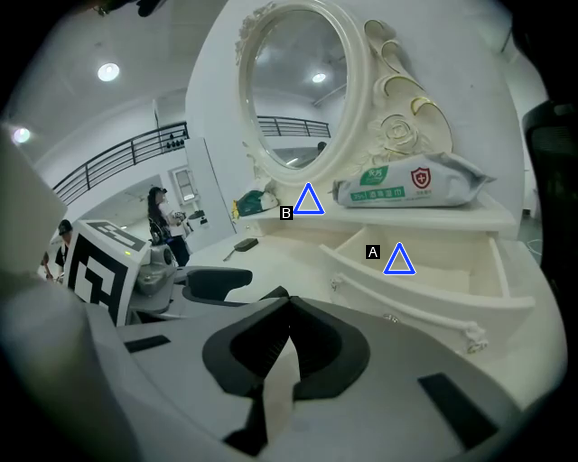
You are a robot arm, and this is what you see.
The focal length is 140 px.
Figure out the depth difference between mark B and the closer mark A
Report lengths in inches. 9.5 in
